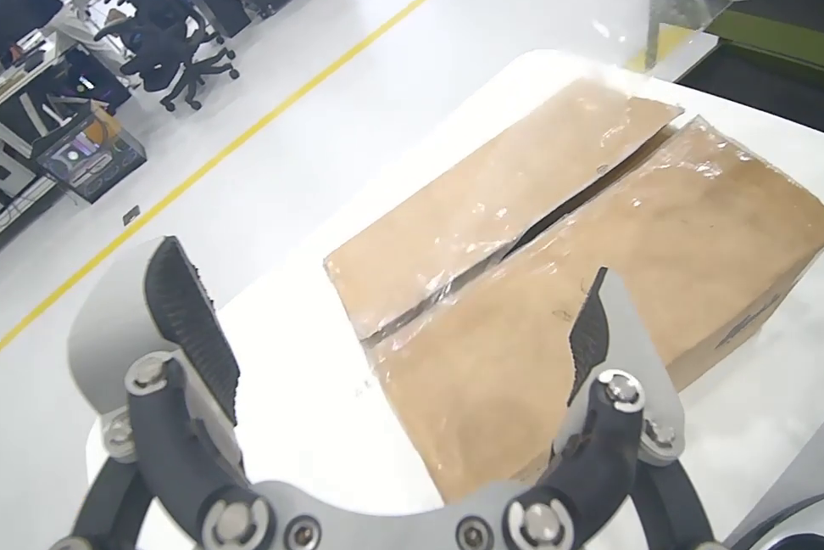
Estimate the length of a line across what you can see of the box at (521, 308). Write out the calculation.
Real span ≈ 30.7 cm
Endpoints: (389, 401), (748, 152)
Span in pixels = √((748 − 389)² + (401 − 152)²) = 437 px
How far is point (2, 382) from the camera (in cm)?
186.9
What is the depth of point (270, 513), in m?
0.060
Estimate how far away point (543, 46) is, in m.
1.724
